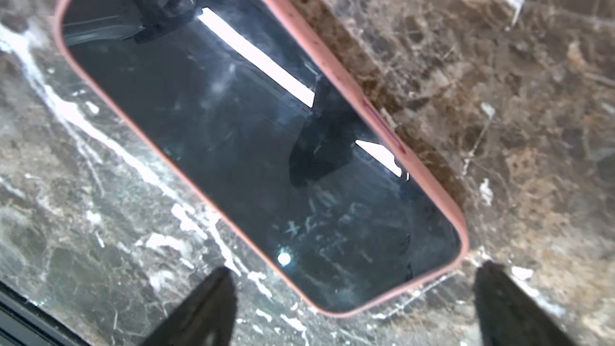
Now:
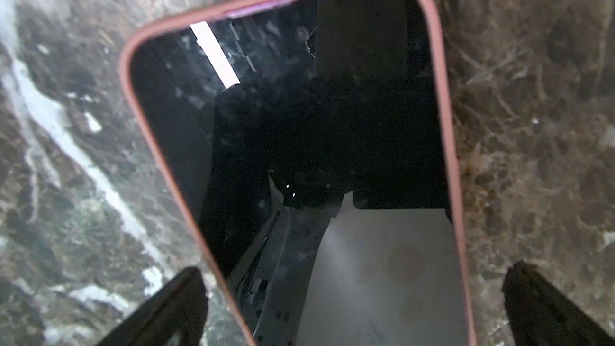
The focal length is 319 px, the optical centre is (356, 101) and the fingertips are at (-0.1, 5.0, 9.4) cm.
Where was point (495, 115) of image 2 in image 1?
out of view
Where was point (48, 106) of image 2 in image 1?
[70, 108]
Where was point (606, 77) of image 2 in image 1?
out of view
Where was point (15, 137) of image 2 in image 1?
[68, 137]
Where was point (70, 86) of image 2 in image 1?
[72, 88]
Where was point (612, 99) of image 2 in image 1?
out of view
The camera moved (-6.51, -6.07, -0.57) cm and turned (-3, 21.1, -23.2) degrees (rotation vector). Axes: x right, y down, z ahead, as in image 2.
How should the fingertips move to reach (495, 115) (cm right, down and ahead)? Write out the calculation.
Same point in image 1: out of view, so can't triangulate
Estimated depth ≈ 8.9 cm
Right of the camera = (x - centre x) · depth / focal length = (495 - 356) · 8.9 / 319 = 3.9 cm
Down from the camera = (y - centre y) · depth / focal length = (115 - 101) · 8.9 / 319 = 0.4 cm
From the fingertips = (right, down, depth) - fingertips = (3.9, 0.4, 8.9) - (-0.1, 5.0, 9.4) = (4.0, -4.6, -0.5) cm
Between the fingers? no
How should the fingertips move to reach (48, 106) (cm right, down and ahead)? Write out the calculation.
Same point in image 1: (70, 108)
Lens distortion: small
With the camera's turn undone = (70, 108) rotated by (3, -21.1, 23.2) degrees = (-227, -129)
Disparity in x = -227 - 48 = -275 px
Pixels from centre = -227 - 356 = -583 px
Depth = (focal length · move right - pixels from centre · move ahead) / disparity = (319 · (-6.51) - (-583) · (-0.57)) / (-275) = (-2076.69 - 332.31) / (-275) = -2409 / (-275) = 8.8 cm
Right of the camera = (x - centre x) · depth / focal length = (48 - 356) · 8.8 / 319 = -8.5 cm
Down from the camera = (y - centre y) · depth / focal length = (106 - 101) · 8.8 / 319 = 0.1 cm
From the fingertips = (right, down, depth) - fingertips = (-8.5, 0.1, 8.8) - (-0.1, 5.0, 9.4) = (-8.4, -4.9, -0.6) cm
Between the fingers? no
